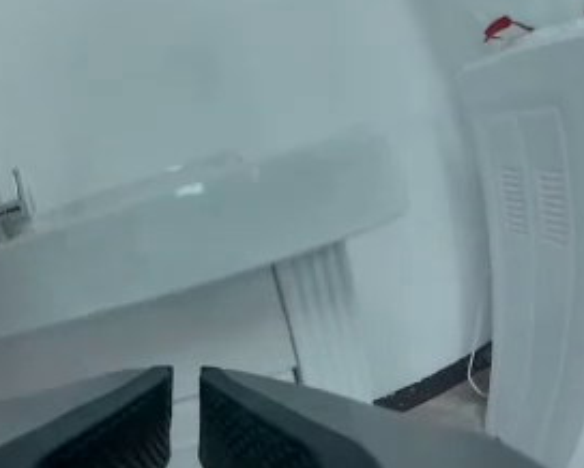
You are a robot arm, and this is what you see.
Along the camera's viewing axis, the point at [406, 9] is 27.1 inches out.
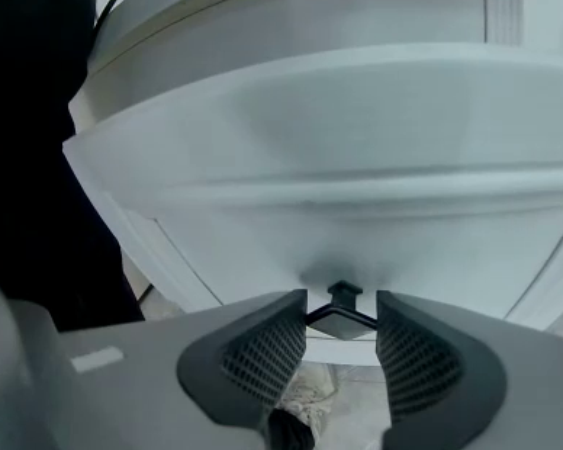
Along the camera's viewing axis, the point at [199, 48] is 8.2 inches out.
